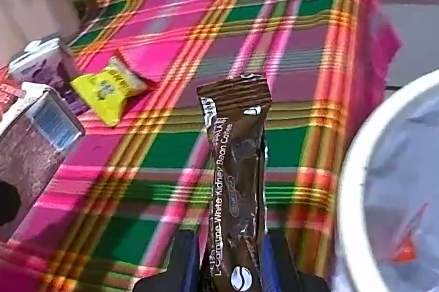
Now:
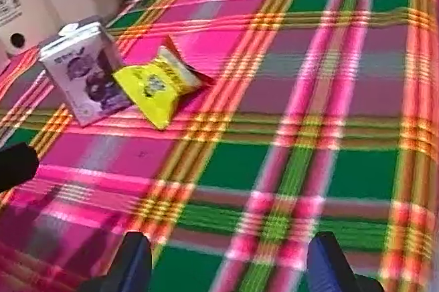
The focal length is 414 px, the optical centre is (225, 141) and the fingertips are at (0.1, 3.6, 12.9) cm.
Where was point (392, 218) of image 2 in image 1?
[298, 181]
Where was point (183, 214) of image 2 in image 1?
[128, 191]
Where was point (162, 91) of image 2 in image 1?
[112, 94]
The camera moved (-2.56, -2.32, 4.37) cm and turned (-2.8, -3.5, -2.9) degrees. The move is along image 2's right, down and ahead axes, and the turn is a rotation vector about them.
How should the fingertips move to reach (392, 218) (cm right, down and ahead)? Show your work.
Same point in image 1: (298, 181)
Lens distortion: too large to triangulate
Estimated depth ~ 18.5 cm
Right of the camera ~ 8.0 cm
Down from the camera ~ 3.7 cm
From the fingertips = (right, down, depth) - fingertips = (8.0, 3.7, 18.5) - (0.1, 3.6, 12.9) = (7.9, 0.1, 5.6) cm
If I closed now, would that point be between the fingertips? no
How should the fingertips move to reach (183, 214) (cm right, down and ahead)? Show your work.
Same point in image 1: (128, 191)
Lens distortion: small
Without the rotation = (128, 191) rotated by (2.8, 3.5, 2.9) degrees = (153, 166)
Shift in y = 166 - 214 = -48 px
Pixels from centre = 166 - 141 = 25 px
Depth = (focal length * move down - pixels from centre * move ahead) / shift = (414 * (-2.32) - 25 * 4.37) / (-48) = (-960.48 - 109.25) / (-48) = -1069.73 / (-48) = 22.3 cm
Right of the camera = (x - centre x) * depth / focal length = (183 - 225) * 22.3 / 414 = -2.3 cm
Down from the camera = (y - centre y) * depth / focal length = (214 - 141) * 22.3 / 414 = 3.9 cm
From the fingertips = (right, down, depth) - fingertips = (-2.3, 3.9, 22.3) - (0.1, 3.6, 12.9) = (-2.4, 0.3, 9.4) cm
If I closed now, would that point be between the fingertips? no
